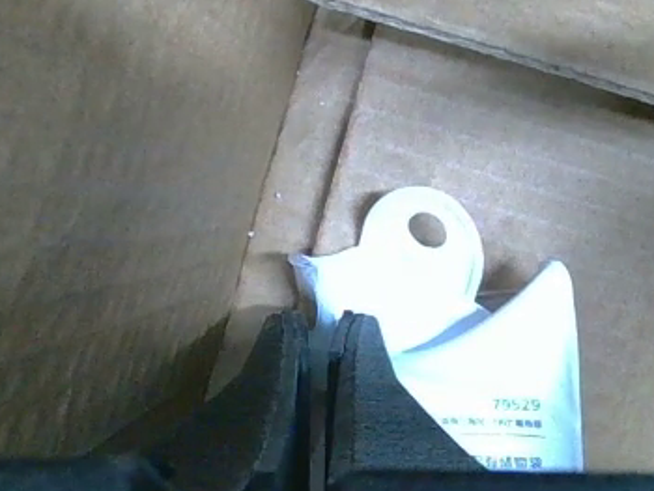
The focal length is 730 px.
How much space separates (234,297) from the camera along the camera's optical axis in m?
0.168

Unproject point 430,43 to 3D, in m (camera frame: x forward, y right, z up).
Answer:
(0.163, 0.023, 0.045)

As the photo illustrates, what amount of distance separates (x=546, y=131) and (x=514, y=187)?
0.58 inches

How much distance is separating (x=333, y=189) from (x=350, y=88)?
0.023 m

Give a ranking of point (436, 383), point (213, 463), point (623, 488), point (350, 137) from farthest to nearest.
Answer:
point (350, 137) → point (436, 383) → point (213, 463) → point (623, 488)

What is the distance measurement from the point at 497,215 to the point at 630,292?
0.037 meters

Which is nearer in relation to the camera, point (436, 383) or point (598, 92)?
point (436, 383)

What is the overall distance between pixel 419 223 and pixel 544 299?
0.103 ft

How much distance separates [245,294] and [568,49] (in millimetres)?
91

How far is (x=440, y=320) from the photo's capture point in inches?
6.04

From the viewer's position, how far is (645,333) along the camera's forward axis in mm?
170

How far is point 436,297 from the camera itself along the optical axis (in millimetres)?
155

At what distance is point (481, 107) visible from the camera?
6.45 inches

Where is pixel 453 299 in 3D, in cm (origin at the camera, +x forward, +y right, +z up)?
(15.6, 2.7, -1.2)

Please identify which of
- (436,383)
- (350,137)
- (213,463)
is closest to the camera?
(213,463)

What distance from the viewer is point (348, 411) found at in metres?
0.092

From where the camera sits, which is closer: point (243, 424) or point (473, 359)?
point (243, 424)

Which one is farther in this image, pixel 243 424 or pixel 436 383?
pixel 436 383

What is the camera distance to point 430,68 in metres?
0.163

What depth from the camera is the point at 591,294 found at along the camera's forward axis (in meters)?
0.168

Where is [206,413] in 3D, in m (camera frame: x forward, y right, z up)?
(0.093, -0.015, -0.021)

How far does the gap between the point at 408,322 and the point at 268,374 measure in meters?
0.052

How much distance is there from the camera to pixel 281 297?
0.167 metres
